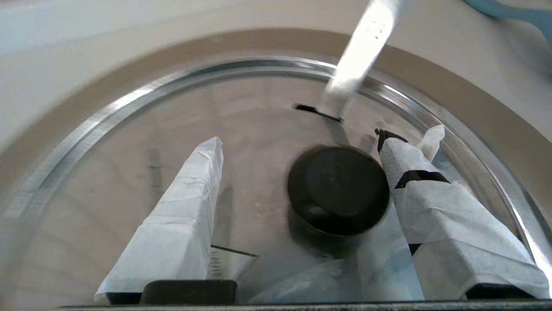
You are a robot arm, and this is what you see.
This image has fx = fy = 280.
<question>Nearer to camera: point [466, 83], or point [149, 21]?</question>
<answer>Pretty sure it's point [466, 83].</answer>
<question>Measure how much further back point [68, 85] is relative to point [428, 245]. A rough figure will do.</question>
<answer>Point [68, 85] is 128 mm farther back.</answer>
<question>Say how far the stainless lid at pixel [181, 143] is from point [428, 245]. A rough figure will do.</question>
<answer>It comes to 130 mm.</answer>
